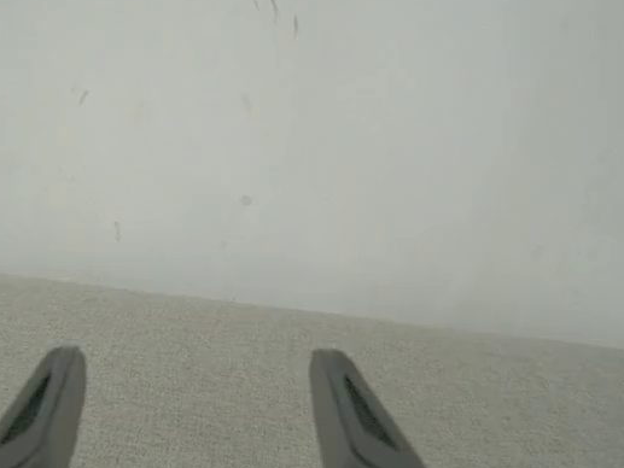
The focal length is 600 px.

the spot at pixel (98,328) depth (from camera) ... 0.396 metres
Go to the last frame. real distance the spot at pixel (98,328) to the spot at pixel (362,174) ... 0.270 metres
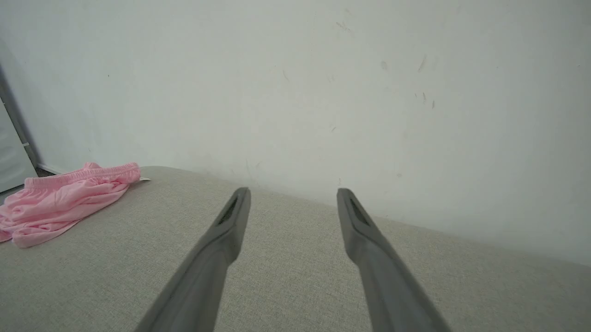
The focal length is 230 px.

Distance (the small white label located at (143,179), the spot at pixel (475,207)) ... 0.709 metres
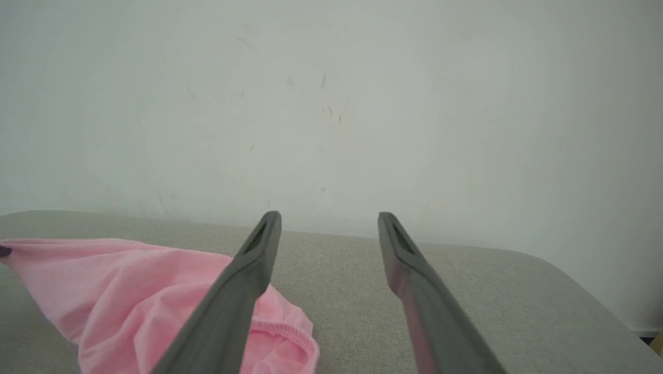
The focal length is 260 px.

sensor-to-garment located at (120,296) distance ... 0.214 metres
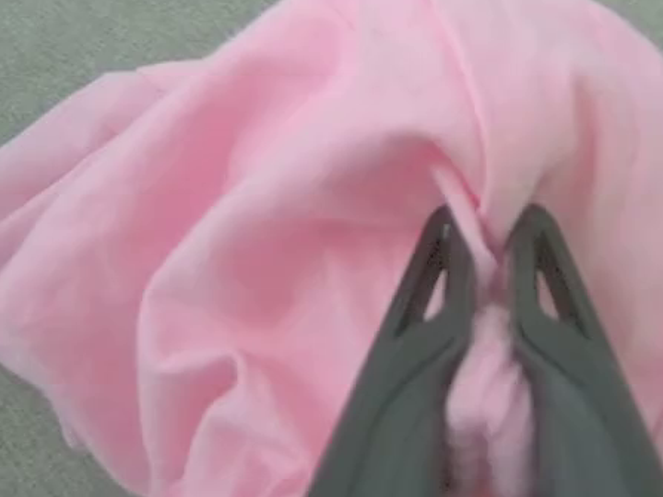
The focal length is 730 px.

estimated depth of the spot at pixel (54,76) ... 0.334 metres
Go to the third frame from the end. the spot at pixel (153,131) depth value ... 0.765 metres
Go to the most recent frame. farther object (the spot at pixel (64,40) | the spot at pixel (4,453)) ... The spot at pixel (64,40)
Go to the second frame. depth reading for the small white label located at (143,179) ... 0.516 metres
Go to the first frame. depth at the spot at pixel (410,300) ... 0.606 metres
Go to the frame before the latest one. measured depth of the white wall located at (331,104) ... 0.484 metres
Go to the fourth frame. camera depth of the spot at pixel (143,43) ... 0.337 metres
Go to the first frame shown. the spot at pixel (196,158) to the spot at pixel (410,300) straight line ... 0.249 metres
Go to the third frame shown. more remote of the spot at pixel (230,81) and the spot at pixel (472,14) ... The spot at pixel (230,81)
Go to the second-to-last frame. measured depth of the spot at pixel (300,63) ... 0.462 metres
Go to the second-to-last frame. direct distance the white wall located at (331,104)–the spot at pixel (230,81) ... 0.200 metres
